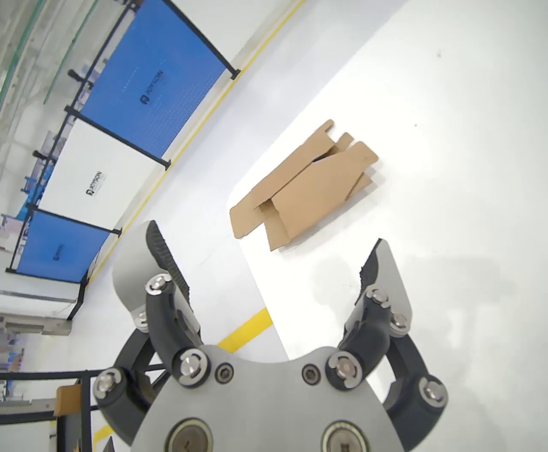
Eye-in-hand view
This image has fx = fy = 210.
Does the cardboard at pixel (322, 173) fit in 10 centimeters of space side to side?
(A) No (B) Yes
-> (A)
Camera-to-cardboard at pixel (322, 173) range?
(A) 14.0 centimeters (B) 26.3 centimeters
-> (B)
